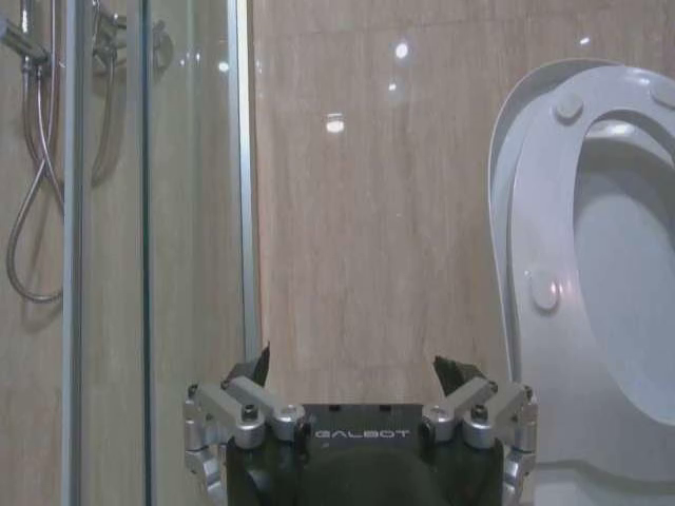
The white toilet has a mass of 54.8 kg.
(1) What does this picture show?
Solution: It shows a bathroom with a white toilet on the right, a glass-enclosed shower on the left, and your gripper at the bottom.
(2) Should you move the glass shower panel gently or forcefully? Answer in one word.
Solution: Gently
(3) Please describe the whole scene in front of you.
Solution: You are in a bathroom with glossy beige, streaked walls. A white toilet with its seat raised is on the right, and a glass shower enclosure with a metal hose and hand shower is on the left. Your dark gripper with silver finger linkages is visible at the bottom.
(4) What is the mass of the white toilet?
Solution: The white toilet has a mass of 54.8 kg.
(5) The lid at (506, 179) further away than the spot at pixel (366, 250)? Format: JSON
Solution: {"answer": false}
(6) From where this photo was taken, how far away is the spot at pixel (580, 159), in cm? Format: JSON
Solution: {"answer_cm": 48.1}
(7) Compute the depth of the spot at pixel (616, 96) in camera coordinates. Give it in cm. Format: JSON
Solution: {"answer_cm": 45.4}
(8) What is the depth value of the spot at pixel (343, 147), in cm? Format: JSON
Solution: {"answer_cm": 80.0}
